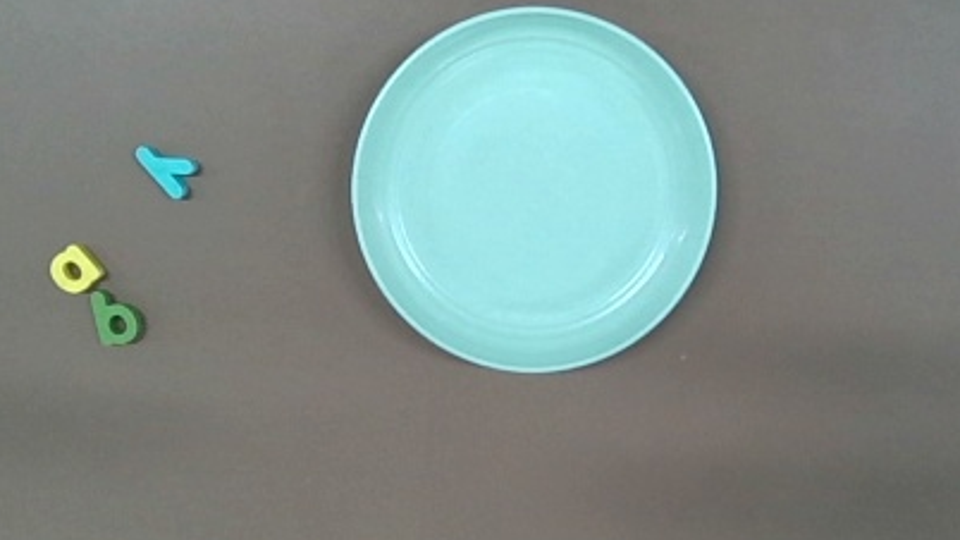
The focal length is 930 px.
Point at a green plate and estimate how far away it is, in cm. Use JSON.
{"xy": [536, 175], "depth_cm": 52.1}
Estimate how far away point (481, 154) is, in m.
0.518
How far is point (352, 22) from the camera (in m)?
0.510
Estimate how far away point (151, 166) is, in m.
0.521
